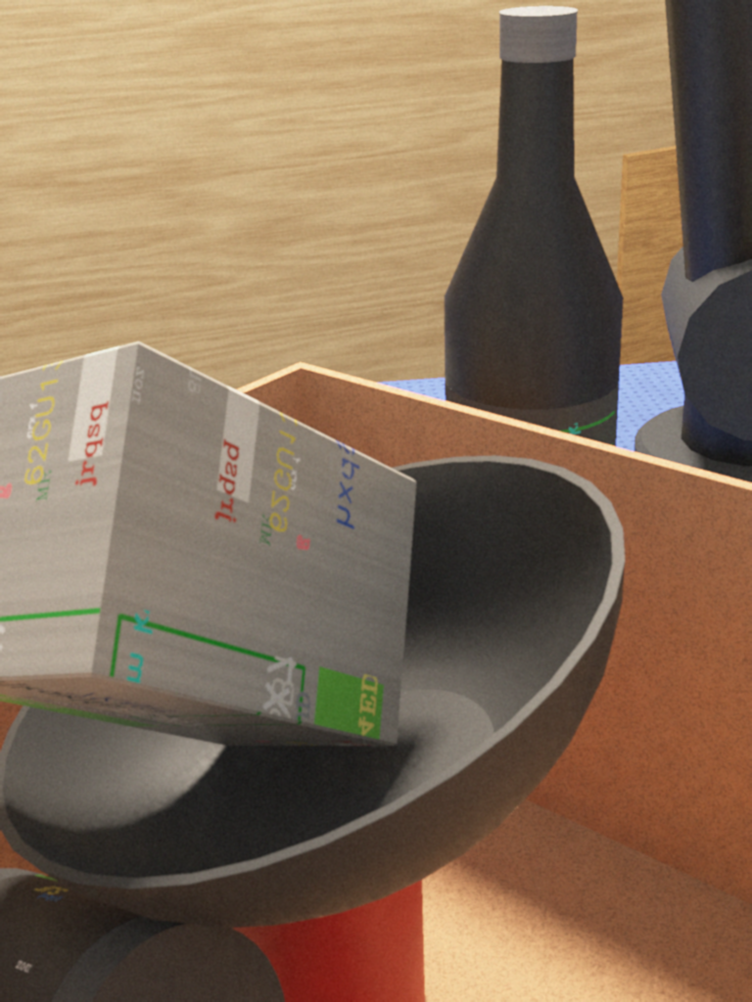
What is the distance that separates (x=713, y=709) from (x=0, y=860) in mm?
264

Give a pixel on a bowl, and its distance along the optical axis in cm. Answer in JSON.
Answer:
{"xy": [463, 679], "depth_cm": 39.1}

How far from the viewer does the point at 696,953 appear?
18.52 inches

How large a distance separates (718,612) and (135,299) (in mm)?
2403

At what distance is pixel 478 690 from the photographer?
38.4 cm

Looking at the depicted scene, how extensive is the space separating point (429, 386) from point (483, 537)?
1.919 feet

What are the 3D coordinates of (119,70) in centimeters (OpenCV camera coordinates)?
(-49.2, -82.6, 253.6)

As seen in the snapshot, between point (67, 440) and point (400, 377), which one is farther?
point (400, 377)

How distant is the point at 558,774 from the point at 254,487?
0.836ft

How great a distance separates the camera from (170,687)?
0.978ft

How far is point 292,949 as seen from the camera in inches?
15.69

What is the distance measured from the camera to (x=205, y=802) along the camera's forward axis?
15.09 inches

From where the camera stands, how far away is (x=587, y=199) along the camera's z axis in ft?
9.828

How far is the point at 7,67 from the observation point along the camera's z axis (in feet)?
8.085

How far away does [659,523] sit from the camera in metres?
0.455

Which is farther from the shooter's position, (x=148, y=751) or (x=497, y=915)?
(x=497, y=915)

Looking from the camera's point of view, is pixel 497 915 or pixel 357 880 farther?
pixel 497 915

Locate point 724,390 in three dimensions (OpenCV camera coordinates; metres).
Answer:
(0.190, -0.060, 0.720)
